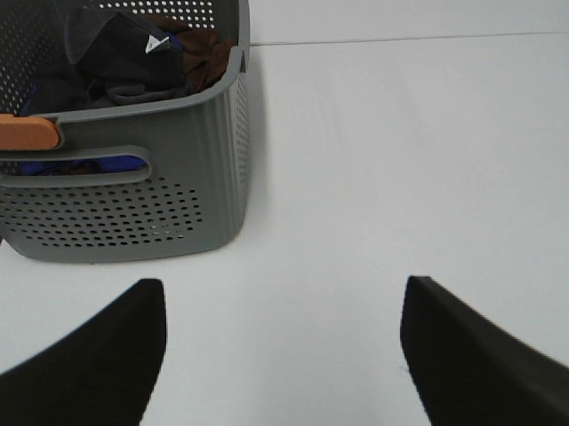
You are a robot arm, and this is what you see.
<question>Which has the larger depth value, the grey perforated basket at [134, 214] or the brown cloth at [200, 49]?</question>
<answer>The brown cloth</answer>
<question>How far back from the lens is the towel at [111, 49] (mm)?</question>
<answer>427 mm</answer>
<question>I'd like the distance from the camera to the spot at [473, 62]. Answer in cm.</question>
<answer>67.4 cm</answer>
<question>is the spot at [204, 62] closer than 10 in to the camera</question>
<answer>No</answer>
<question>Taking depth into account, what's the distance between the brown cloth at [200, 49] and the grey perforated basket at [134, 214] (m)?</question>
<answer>0.313 m</answer>
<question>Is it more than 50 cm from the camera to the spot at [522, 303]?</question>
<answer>No</answer>
